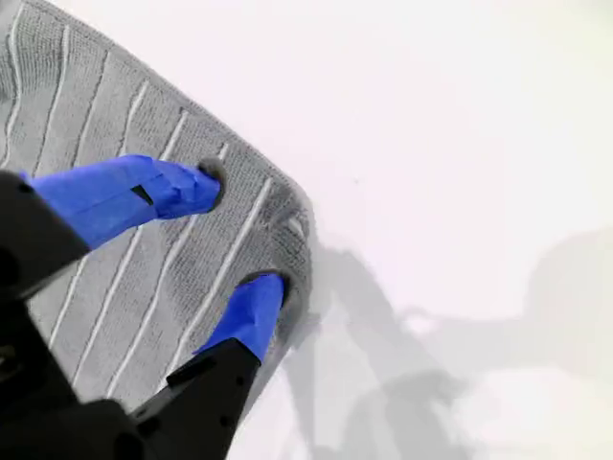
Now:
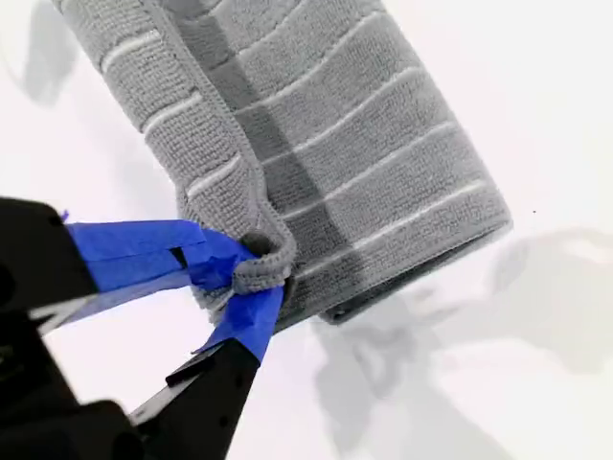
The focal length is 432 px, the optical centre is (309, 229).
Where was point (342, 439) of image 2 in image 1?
out of view
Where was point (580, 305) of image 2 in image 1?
out of view
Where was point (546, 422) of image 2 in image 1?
out of view
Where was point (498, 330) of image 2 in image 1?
out of view
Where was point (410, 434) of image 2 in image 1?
out of view
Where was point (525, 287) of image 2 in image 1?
out of view
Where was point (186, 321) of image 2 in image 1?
out of view
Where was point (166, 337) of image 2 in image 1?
out of view
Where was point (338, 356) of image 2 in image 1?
out of view
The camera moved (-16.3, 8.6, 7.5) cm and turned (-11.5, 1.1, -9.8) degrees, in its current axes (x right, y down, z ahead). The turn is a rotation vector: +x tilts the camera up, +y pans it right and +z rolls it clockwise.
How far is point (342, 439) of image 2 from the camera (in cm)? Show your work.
Match in image 1: out of view, so can't triangulate
Estimated depth ≈ 22.1 cm
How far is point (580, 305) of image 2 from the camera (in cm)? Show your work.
Match in image 1: out of view, so can't triangulate
Estimated depth ≈ 17.1 cm
